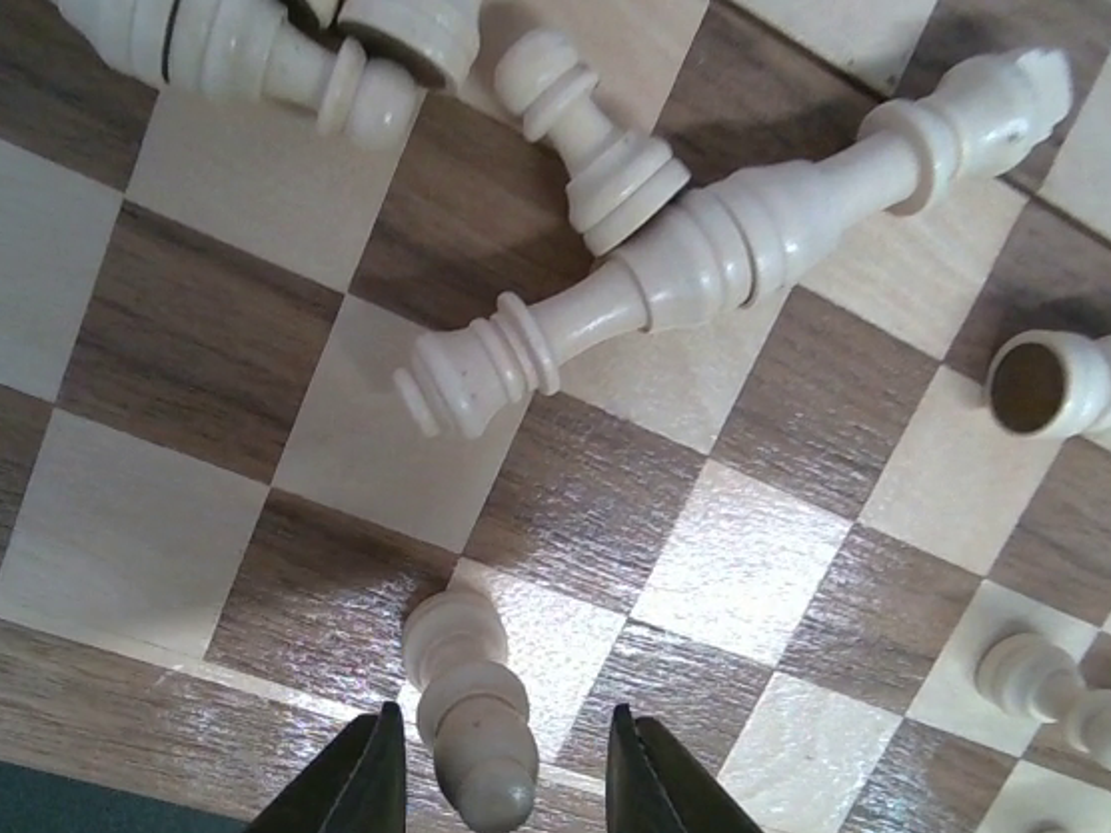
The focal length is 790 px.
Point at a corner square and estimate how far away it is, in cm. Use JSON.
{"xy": [130, 534], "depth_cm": 11.3}
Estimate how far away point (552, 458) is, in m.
0.121
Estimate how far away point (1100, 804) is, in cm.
16.2
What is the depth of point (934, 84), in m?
0.116
